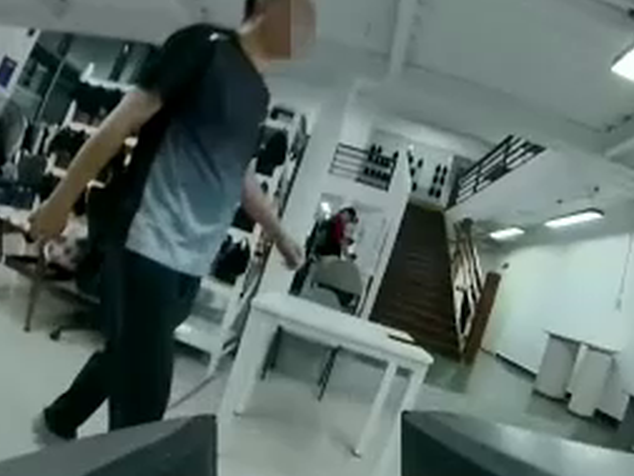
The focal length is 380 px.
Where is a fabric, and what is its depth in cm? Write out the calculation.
Pixel: (189, 164)
Endpoints: (145, 135), (246, 163)
Size in the image = sqrt((246 - 145)^2 + (163 - 135)^2) = 105 px
Physical size ≈ 26.9 cm
Distance from the camera = focal length * physical size / size in the image = 380 * 26.9 / 105 = 97.4 cm
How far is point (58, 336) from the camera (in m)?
1.997
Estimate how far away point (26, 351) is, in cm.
170.7
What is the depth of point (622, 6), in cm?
160.3
